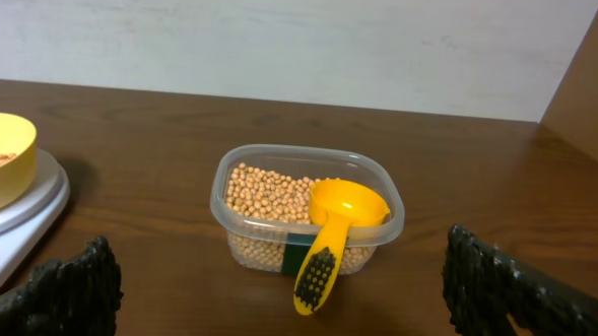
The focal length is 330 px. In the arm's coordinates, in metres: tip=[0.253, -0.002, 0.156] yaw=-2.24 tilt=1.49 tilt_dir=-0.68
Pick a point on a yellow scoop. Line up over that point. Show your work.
Yellow scoop: pixel (347, 205)
Going straight down, the gripper lands: below the picture
Error right in the picture: about 0.076 m
Error up in the picture: about 0.172 m
Picture right, in the arm's axes = (cos(yaw), sin(yaw)) = (cos(-2.24), sin(-2.24)) = (-0.620, -0.784)
Picture up, in the arm's axes = (-sin(yaw), cos(yaw)) = (0.784, -0.620)
Move = error right * picture right + error up * picture up = 0.076 * (-0.620, -0.784) + 0.172 * (0.784, -0.620) = (0.088, -0.166) m
Goal = tip + move = (0.253, -0.002) + (0.088, -0.166) = (0.341, -0.168) m
Length of the move = sqrt(0.088^2 + (-0.166)^2) = 0.188 m
Already lined up (within 0.02 m)? 0.188 >= 0.02, so no
